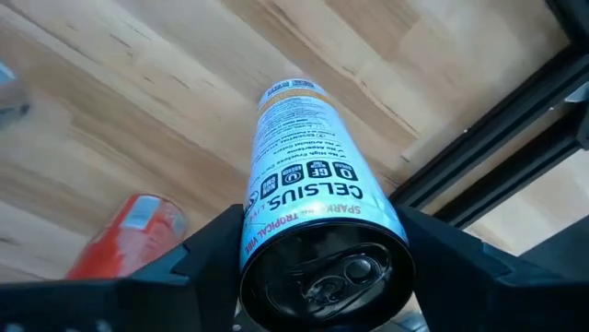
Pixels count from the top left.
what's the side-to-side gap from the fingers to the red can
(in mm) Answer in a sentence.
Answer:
My estimate is 134 mm left.
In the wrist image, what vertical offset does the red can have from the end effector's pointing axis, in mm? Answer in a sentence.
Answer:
Moving 75 mm down aligns it.
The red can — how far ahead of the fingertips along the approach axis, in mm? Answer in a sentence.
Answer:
It's 106 mm.
